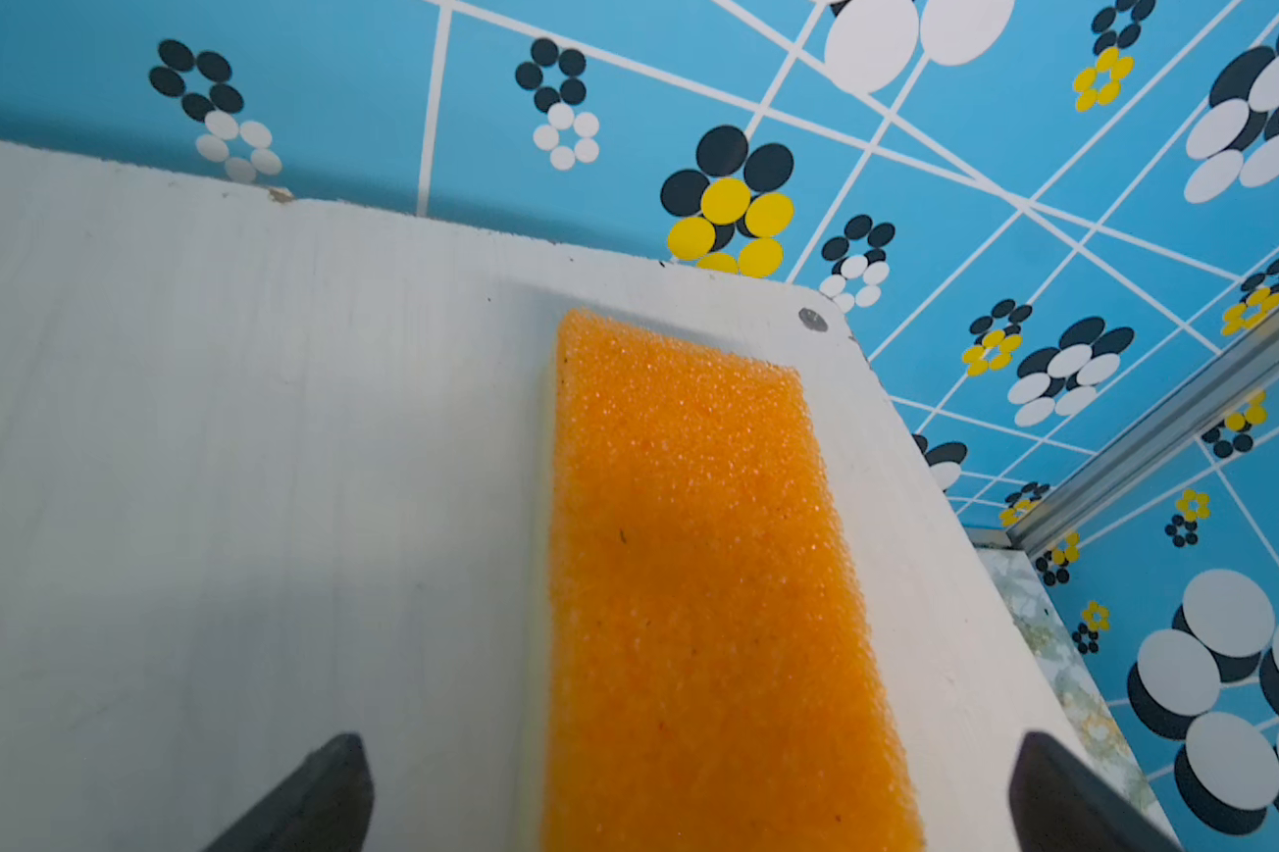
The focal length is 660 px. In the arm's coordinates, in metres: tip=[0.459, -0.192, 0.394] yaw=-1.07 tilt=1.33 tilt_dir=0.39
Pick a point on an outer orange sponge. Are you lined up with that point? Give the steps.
Outer orange sponge: pixel (728, 768)
Spot straight below the gripper: (647, 801)
Gap right in the image ≈ 0.015 m
Gap up in the image ≈ 0.006 m
Image right, in the arm's axes = (cos(yaw), sin(yaw)) = (cos(-1.07), sin(-1.07)) = (0.480, -0.877)
Image up, in the arm's axes = (-sin(yaw), cos(yaw)) = (0.877, 0.480)
Move = gap right * image right + gap up * image up = 0.015 * (0.480, -0.877) + 0.006 * (0.877, 0.480) = (0.012, -0.010) m
New position = tip + move = (0.459, -0.192) + (0.012, -0.010) = (0.471, -0.202) m
Length of the move = sqrt(0.012^2 + (-0.010)^2) = 0.016 m
Lined up (within 0.02 m)? 0.016 < 0.02, so yes
